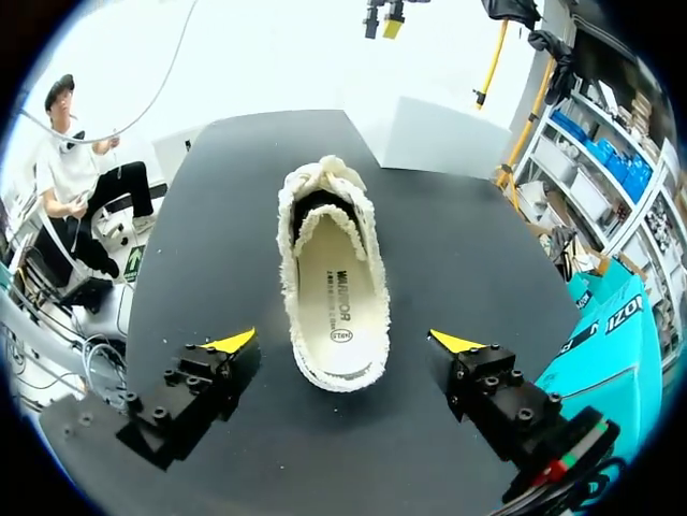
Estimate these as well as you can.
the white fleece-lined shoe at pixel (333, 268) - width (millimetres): 72
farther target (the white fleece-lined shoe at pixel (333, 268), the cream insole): white fleece-lined shoe
